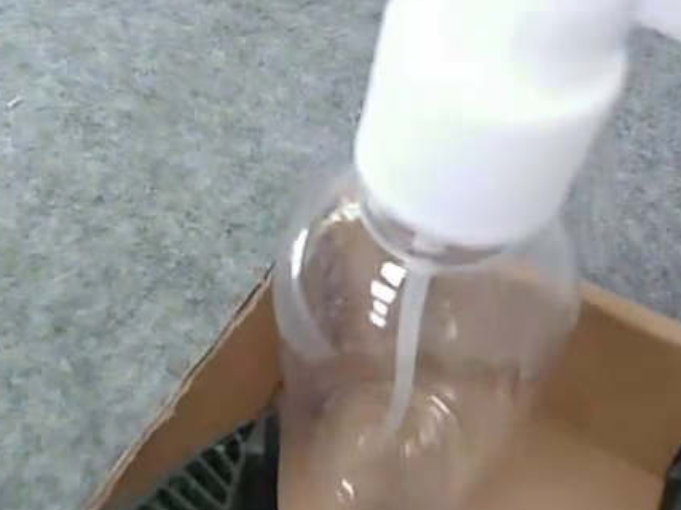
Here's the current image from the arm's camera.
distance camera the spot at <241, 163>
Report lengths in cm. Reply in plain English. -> Measured from the camera, the spot at <241, 163> is 22.1 cm away.
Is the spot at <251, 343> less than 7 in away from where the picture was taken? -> yes
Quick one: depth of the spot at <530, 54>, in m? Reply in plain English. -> From where the picture was taken, the spot at <530, 54> is about 0.064 m away.
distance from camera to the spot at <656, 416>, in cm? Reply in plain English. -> The spot at <656, 416> appears at a camera distance of 15.0 cm.
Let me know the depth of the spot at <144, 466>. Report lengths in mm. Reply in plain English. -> The range from the camera to the spot at <144, 466> is 120 mm.
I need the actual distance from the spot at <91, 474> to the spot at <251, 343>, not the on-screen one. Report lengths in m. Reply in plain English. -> The direct distance between the spot at <91, 474> and the spot at <251, 343> works out to 0.057 m.
